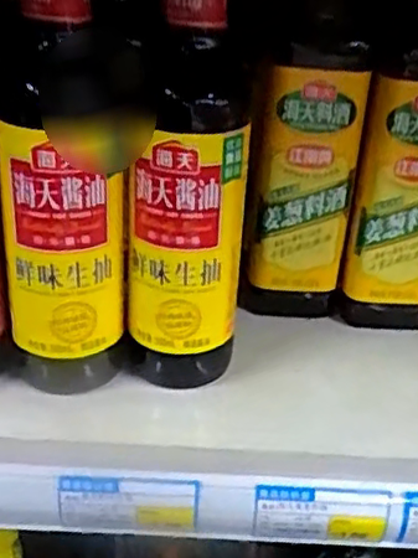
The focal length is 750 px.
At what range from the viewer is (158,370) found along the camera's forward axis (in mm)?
449

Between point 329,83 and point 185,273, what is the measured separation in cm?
14.0

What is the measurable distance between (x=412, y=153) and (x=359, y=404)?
155mm

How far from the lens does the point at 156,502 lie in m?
0.381

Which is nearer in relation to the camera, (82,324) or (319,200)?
(82,324)

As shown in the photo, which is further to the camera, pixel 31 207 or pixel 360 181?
pixel 360 181

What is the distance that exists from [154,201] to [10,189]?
0.071 meters

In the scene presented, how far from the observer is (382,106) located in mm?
429

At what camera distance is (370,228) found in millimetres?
468

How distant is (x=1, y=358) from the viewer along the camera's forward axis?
1.443 feet

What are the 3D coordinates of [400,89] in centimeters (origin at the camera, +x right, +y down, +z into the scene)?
(10.7, -10.6, 42.0)

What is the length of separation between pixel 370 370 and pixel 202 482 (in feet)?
0.503

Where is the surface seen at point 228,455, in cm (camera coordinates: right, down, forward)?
(1.0, 8.9, 37.7)

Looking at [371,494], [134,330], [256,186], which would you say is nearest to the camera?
[371,494]

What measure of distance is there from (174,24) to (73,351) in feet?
0.593

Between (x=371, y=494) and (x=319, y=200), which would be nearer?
(x=371, y=494)

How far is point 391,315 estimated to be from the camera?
1.680 ft

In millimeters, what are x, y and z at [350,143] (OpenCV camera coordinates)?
(85, -82, 452)

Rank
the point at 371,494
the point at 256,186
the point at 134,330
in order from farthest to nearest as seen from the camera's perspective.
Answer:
the point at 256,186, the point at 134,330, the point at 371,494

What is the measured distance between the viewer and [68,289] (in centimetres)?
40.2

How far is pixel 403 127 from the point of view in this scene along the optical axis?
1.416ft

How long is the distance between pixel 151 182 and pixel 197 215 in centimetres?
2.8

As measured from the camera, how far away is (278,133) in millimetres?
449
